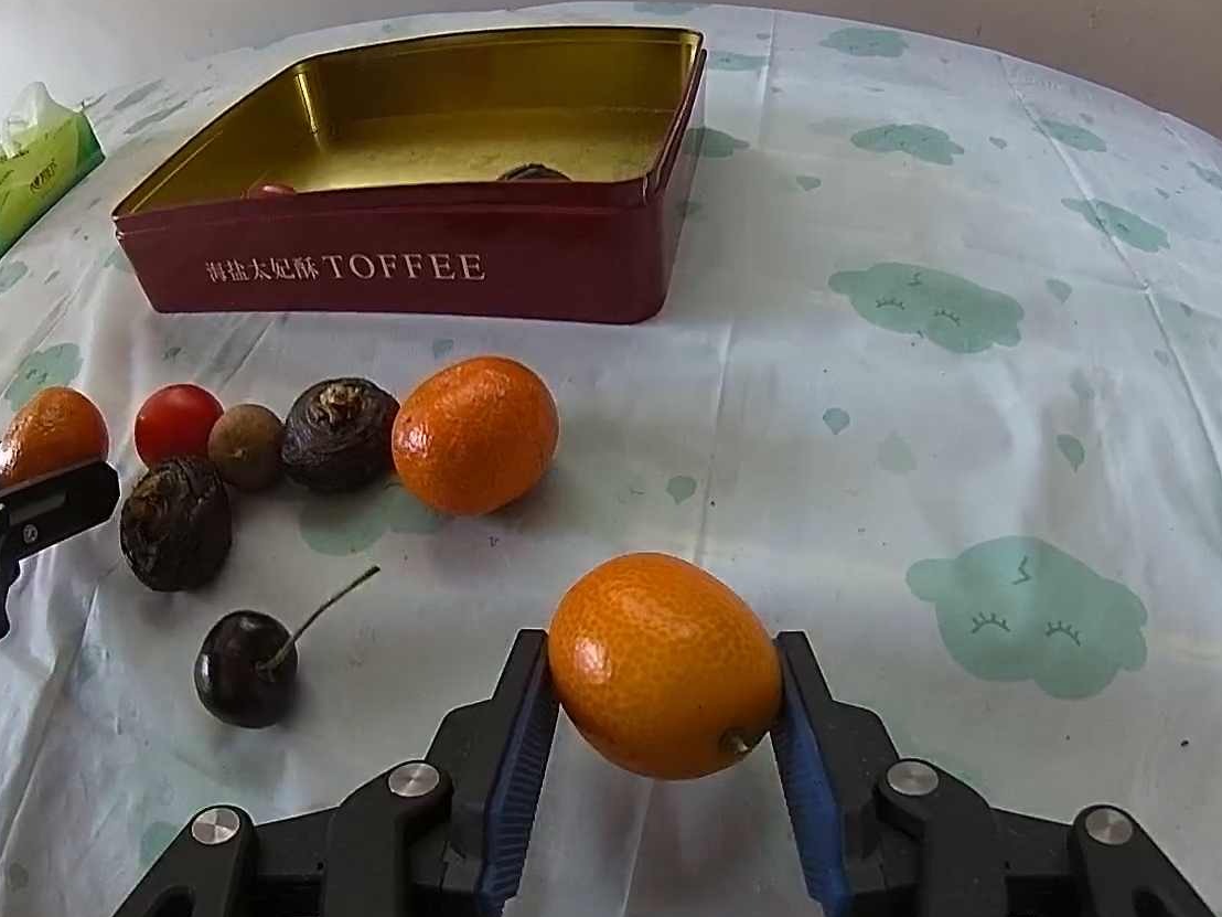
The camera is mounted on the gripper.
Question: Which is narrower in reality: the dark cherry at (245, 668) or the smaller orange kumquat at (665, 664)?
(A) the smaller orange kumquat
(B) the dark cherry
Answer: B

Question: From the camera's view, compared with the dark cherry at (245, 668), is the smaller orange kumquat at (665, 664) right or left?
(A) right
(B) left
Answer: A

